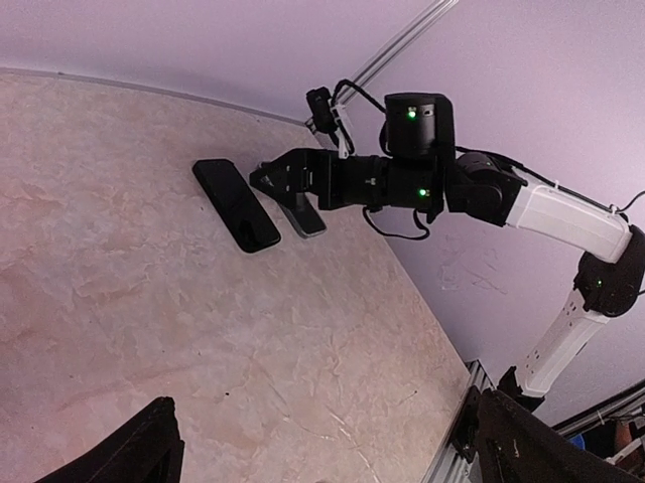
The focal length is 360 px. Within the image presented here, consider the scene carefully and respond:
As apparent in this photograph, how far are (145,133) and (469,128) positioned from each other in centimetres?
65.6

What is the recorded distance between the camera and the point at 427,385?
1.833 feet

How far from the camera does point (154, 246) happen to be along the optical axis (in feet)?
1.136

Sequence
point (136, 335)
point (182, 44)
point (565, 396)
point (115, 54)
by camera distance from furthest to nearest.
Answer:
1. point (565, 396)
2. point (182, 44)
3. point (115, 54)
4. point (136, 335)

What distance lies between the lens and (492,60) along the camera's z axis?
67.6cm

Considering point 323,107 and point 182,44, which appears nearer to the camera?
point 323,107

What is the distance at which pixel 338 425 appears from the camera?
0.377m

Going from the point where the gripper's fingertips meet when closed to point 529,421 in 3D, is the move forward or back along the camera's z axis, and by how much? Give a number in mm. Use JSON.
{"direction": "back", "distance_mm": 24}

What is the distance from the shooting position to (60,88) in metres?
0.345

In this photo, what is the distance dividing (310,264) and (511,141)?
52.2cm

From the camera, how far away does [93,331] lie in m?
0.247

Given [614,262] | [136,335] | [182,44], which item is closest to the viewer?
[136,335]

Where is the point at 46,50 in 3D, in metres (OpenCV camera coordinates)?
(-0.377, -0.261, 0.330)

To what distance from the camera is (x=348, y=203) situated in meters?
0.389

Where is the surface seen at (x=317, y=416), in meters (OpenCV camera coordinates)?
(-0.007, 0.194, 0.365)

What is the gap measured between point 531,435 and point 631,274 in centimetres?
41.9

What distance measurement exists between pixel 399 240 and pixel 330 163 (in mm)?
524

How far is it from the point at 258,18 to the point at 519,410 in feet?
2.093

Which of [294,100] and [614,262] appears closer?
[614,262]

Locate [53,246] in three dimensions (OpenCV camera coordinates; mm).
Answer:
(-243, 4, 257)

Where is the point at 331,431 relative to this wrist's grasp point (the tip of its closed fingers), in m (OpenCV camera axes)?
(0.007, 0.163, 0.270)

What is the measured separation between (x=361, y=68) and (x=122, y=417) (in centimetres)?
86.4

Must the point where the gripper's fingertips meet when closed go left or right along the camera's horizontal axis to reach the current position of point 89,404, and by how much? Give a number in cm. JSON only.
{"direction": "left", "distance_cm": 18.0}

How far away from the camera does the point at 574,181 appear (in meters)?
0.618

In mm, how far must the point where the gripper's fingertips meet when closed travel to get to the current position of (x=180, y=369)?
242

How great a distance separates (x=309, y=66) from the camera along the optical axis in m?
0.719
